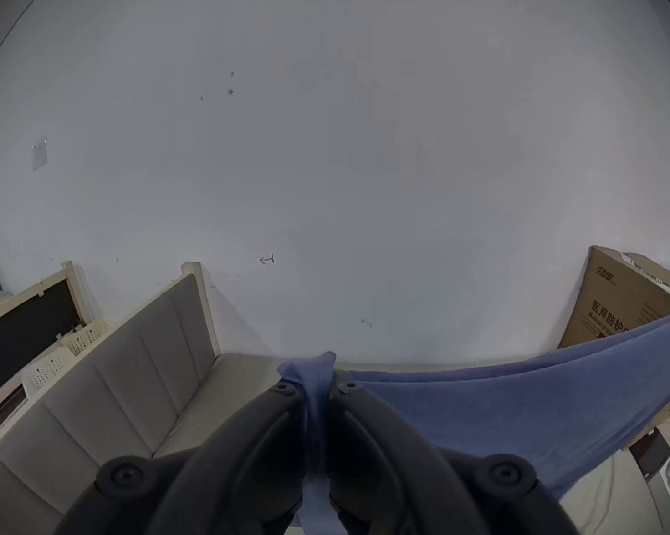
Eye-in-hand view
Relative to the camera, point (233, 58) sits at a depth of 578 mm.
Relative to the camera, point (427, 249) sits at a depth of 767 mm.
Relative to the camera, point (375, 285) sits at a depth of 821 mm.
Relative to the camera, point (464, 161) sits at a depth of 662 mm.
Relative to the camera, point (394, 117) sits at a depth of 634 mm.
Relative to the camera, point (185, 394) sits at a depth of 674 mm.
